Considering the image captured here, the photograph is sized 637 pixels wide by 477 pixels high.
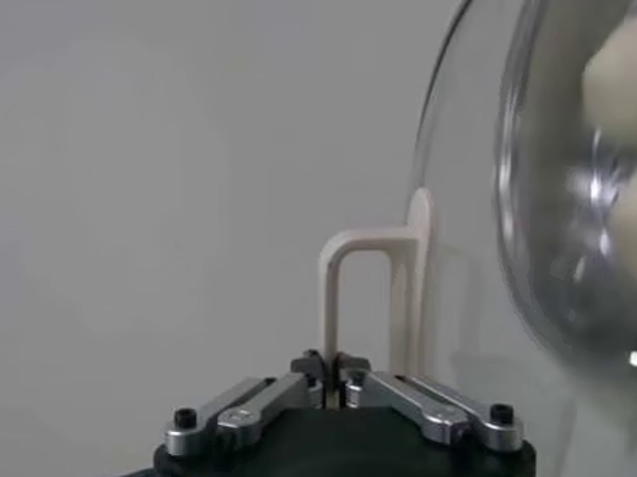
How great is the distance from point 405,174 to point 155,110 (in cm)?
29.5

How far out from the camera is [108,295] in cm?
59.8

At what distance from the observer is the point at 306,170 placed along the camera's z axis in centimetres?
55.4

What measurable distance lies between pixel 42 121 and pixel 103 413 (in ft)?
1.281

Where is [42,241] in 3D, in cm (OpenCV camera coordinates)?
(-34.8, 0.4, 58.7)

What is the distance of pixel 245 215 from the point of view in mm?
566

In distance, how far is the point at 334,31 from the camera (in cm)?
51.9

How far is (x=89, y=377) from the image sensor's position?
625 millimetres

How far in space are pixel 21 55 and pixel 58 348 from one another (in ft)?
1.203

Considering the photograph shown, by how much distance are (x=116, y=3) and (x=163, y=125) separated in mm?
141

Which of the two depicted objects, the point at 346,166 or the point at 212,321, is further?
the point at 212,321

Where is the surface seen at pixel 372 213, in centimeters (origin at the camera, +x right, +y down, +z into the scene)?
(6.2, -2.8, 56.3)

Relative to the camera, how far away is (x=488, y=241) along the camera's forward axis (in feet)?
1.805

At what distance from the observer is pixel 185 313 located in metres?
0.600

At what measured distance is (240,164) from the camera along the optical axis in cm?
54.9

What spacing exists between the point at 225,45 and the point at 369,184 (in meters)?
0.221

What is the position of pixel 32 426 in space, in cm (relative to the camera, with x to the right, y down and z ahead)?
(-40.3, 26.6, 64.7)

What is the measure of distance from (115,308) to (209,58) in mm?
329

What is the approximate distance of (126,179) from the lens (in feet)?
1.852

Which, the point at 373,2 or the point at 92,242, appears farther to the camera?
the point at 92,242
